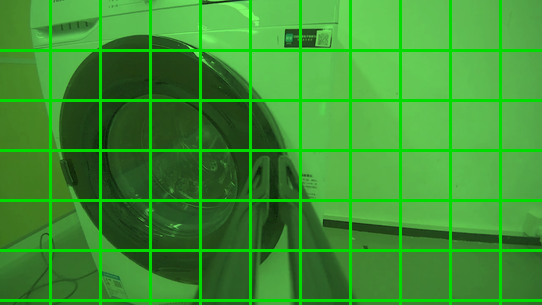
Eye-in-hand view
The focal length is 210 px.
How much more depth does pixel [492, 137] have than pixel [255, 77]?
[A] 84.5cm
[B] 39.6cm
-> B
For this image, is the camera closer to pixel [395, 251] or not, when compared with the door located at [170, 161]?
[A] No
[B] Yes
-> A
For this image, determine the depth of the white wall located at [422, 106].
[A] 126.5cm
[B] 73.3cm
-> B
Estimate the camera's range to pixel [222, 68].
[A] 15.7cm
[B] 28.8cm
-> B
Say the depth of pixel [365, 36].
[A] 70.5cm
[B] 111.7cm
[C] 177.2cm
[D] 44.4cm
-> A
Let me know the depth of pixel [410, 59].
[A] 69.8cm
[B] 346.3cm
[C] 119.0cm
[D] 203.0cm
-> A
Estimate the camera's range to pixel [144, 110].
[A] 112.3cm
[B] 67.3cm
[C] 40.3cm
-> C
